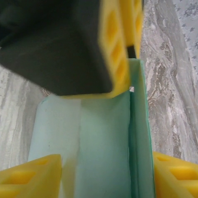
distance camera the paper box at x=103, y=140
Roughly 9.2 centimeters.

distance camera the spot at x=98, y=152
Roughly 9.0 centimeters.

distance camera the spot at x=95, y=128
Roughly 9.6 centimeters.

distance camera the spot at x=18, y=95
Roughly 17.1 centimeters.

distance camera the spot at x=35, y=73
Roughly 7.0 centimeters.

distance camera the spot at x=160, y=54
Roughly 37.4 centimeters.

